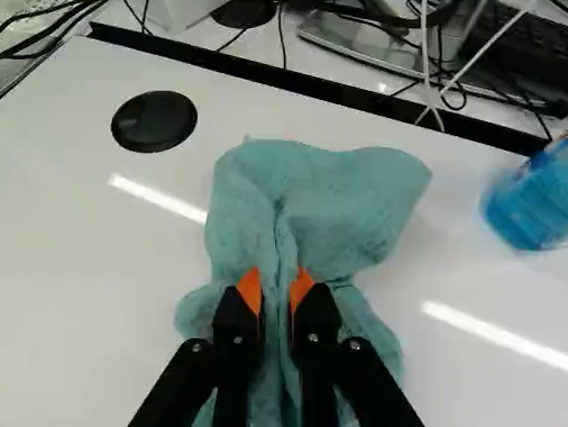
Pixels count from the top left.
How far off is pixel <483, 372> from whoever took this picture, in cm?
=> Roughly 18.4 cm.
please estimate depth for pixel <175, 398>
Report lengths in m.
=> Roughly 0.094 m.
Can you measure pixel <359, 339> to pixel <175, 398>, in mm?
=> Roughly 82 mm.
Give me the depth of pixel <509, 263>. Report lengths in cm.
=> Roughly 22.5 cm.
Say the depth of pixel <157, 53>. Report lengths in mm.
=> Roughly 357 mm.
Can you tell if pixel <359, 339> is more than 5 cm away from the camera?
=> Yes.
